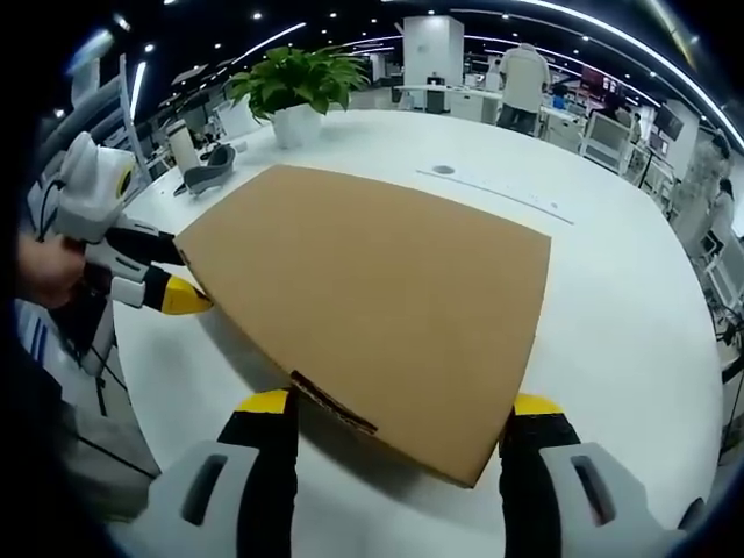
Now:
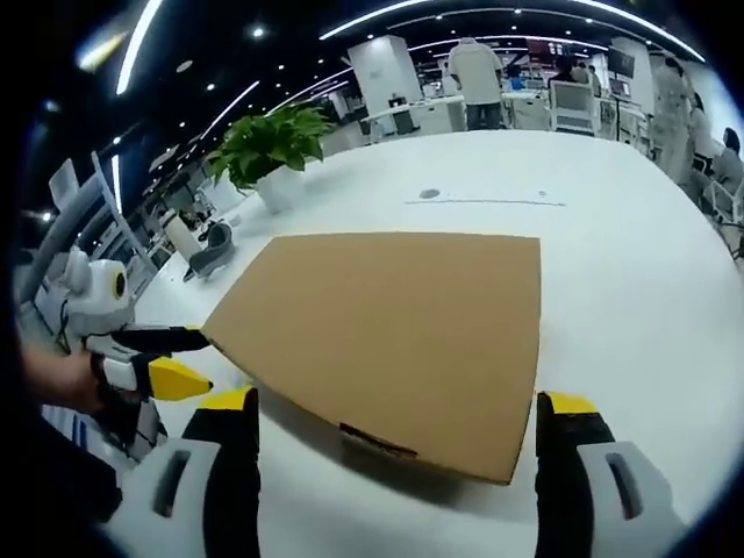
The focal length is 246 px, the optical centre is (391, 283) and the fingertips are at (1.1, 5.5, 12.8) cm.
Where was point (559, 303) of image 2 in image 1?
[550, 317]
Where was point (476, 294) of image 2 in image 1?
[478, 269]
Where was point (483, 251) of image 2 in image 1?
[493, 230]
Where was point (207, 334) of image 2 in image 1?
[179, 244]
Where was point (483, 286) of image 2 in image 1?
[487, 263]
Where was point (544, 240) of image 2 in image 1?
[554, 241]
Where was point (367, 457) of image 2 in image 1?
[317, 418]
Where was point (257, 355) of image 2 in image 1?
[222, 276]
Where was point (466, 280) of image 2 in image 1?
[471, 252]
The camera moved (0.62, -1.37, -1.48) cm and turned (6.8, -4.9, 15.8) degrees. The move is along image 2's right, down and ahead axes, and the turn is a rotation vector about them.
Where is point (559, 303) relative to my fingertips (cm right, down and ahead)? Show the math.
Match in image 1: (550, 317)
Lens distortion: too large to triangulate
Depth ≈ 20.9 cm
Right of the camera ≈ 17.3 cm
Down from the camera ≈ 2.1 cm
From the fingertips = (right, down, depth) - fingertips = (17.3, 2.1, 20.9) - (1.1, 5.5, 12.8) = (16.2, -3.4, 8.1) cm
Between the fingers? no
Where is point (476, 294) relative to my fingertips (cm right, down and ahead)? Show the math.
Match in image 1: (478, 269)
Lens distortion: too large to triangulate
Depth ≈ 13.5 cm
Right of the camera = (x - centre x) · depth / focal length = (476 - 391) · 13.5 / 246 = 4.7 cm
Down from the camera = (y - centre y) · depth / focal length = (294 - 283) · 13.5 / 246 = 0.6 cm
From the fingertips = (right, down, depth) - fingertips = (4.7, 0.6, 13.5) - (1.1, 5.5, 12.8) = (3.6, -4.9, 0.7) cm
Between the fingers? no
